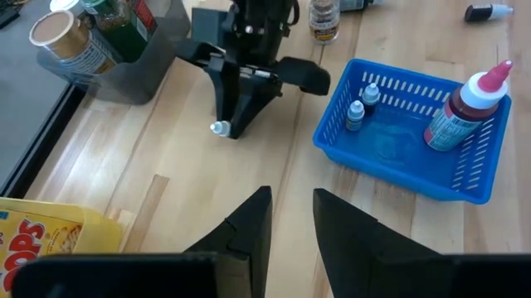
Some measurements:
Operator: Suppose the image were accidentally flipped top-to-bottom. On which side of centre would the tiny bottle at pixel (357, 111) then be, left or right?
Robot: right
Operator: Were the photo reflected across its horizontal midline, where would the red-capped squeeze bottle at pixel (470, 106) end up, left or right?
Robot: right
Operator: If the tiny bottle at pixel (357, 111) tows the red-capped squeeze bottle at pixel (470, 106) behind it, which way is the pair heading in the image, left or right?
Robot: left
